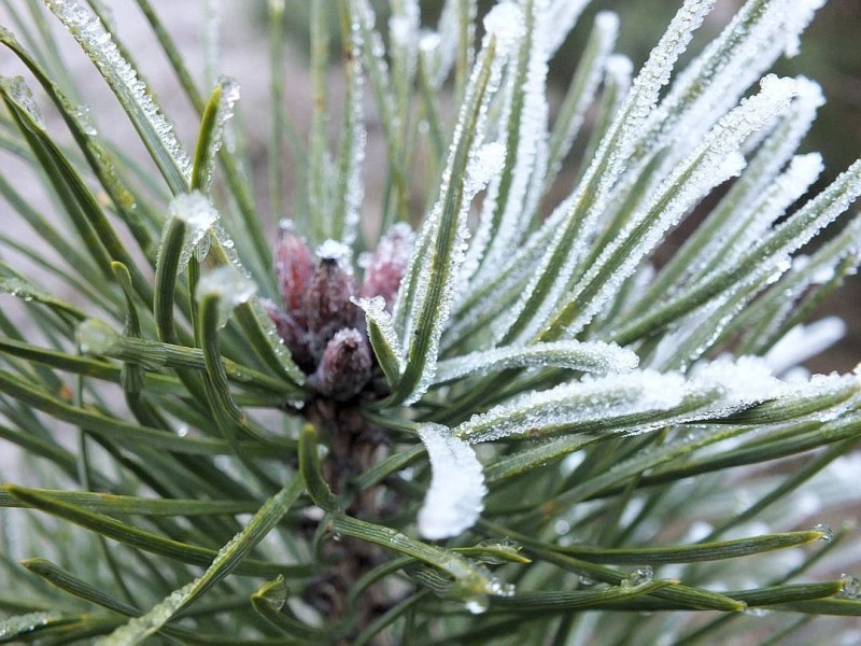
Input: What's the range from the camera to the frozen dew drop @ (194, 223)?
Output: 75 mm
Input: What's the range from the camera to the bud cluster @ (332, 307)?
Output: 103 mm
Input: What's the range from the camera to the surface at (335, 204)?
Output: 118 mm
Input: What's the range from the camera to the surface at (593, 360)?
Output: 82 mm
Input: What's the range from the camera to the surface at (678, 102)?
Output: 97 mm
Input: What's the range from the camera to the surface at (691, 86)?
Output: 96 mm
